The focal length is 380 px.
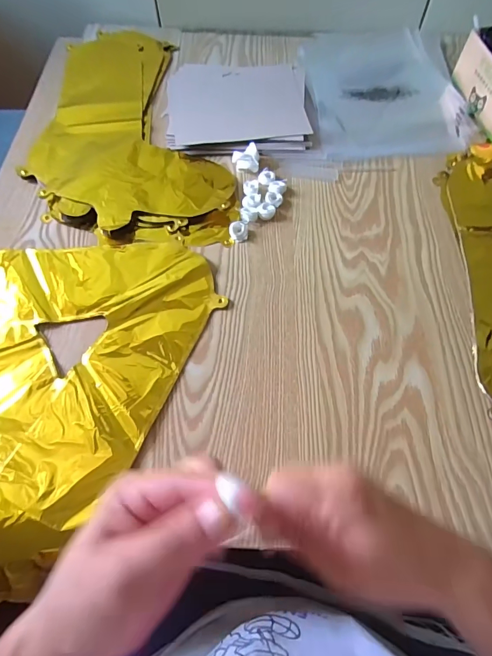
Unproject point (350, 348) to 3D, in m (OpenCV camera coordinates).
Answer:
(0.110, 0.021, 0.401)

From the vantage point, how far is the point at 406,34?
0.655 metres

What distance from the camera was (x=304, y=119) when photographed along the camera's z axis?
1.867 ft

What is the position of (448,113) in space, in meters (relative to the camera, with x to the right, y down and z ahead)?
(0.309, -0.327, 0.583)

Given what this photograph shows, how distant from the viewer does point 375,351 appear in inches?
15.74

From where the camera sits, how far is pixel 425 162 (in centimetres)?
53.5

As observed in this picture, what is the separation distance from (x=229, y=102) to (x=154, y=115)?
0.385ft

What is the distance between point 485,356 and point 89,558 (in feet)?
1.272

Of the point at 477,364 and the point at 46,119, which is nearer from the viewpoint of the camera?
the point at 477,364

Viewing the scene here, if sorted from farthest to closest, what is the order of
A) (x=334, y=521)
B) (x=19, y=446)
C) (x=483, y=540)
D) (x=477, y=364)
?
(x=477, y=364) > (x=19, y=446) > (x=483, y=540) > (x=334, y=521)

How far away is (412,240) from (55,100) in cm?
57.0

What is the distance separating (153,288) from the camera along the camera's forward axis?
43.5 centimetres

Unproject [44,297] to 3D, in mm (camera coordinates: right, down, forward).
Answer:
(-226, -34, 429)

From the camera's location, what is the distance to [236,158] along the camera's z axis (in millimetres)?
527

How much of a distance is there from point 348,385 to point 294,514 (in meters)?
0.186

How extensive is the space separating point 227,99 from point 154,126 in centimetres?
12.2

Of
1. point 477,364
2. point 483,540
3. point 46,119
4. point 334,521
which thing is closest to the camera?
point 334,521

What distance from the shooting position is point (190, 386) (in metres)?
0.382

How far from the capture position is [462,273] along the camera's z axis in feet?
1.451

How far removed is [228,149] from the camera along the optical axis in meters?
0.550

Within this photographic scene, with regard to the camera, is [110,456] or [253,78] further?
[253,78]

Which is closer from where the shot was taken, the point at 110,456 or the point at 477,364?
the point at 110,456

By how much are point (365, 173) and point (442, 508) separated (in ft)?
1.381
